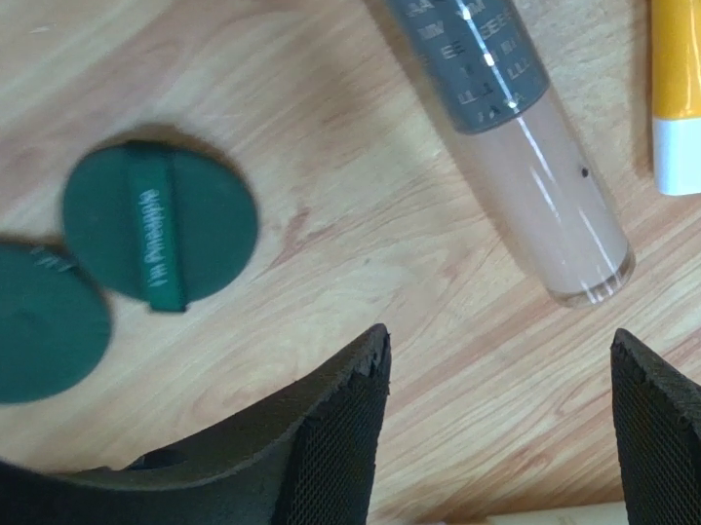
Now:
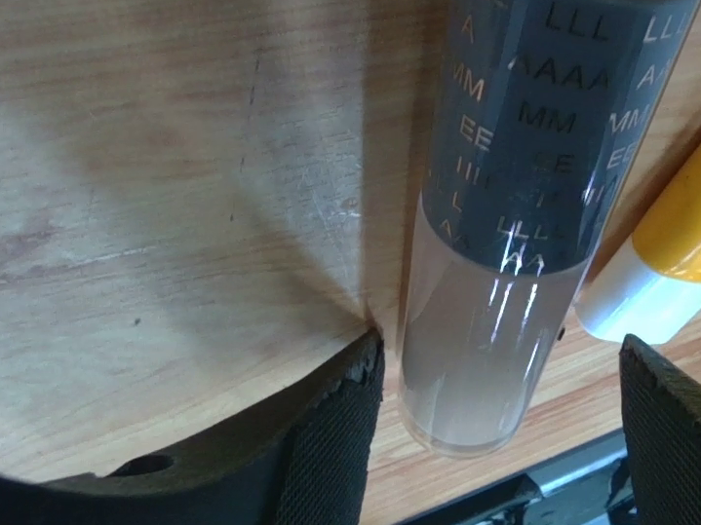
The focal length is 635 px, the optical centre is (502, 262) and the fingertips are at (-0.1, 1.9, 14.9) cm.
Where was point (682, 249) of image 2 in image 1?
[680, 94]
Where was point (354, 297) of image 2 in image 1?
[481, 219]
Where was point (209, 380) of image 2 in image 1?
[426, 302]
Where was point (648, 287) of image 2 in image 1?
[676, 133]
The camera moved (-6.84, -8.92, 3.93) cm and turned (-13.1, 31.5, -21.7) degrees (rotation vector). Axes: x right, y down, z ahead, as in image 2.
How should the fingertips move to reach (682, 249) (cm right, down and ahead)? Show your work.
Same point in image 1: (680, 94)
Lens distortion: small
Without the rotation = (680, 94) rotated by (13.1, -31.5, 21.7) degrees = (412, -50)
Disparity in y = -50 - 249 = -299 px
Pixels from centre = -50 - 262 = -312 px
Depth = (focal length * move down - pixels from centre * move ahead) / disparity = (635 * (-8.92) - (-312) * 3.93) / (-299) = (-5664.2 - (-1226.16)) / (-299) = -4438.04 / (-299) = 14.8 cm
Right of the camera = (x - centre x) * depth / focal length = (682 - 502) * 14.8 / 635 = 4.2 cm
Down from the camera = (y - centre y) * depth / focal length = (249 - 262) * 14.8 / 635 = -0.3 cm
From the fingertips = (right, down, depth) - fingertips = (4.2, -0.3, 14.8) - (-0.1, 1.9, 14.9) = (4.3, -2.2, -0.1) cm
Is that point where the fingertips would close? no
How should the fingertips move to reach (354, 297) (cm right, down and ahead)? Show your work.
Same point in image 1: (481, 219)
Lens distortion: small
Without the rotation = (481, 219) rotated by (13.1, -31.5, 21.7) degrees = (137, -39)
Disparity in y = -39 - 297 = -336 px
Pixels from centre = -39 - 262 = -301 px
Depth = (focal length * move down - pixels from centre * move ahead) / disparity = (635 * (-8.92) - (-301) * 3.93) / (-336) = (-5664.2 - (-1182.93)) / (-336) = -4481.27 / (-336) = 13.3 cm
Right of the camera = (x - centre x) * depth / focal length = (354 - 502) * 13.3 / 635 = -3.1 cm
Down from the camera = (y - centre y) * depth / focal length = (297 - 262) * 13.3 / 635 = 0.7 cm
From the fingertips = (right, down, depth) - fingertips = (-3.1, 0.7, 13.3) - (-0.1, 1.9, 14.9) = (-3.0, -1.2, -1.6) cm
Is that point where the fingertips would close? no
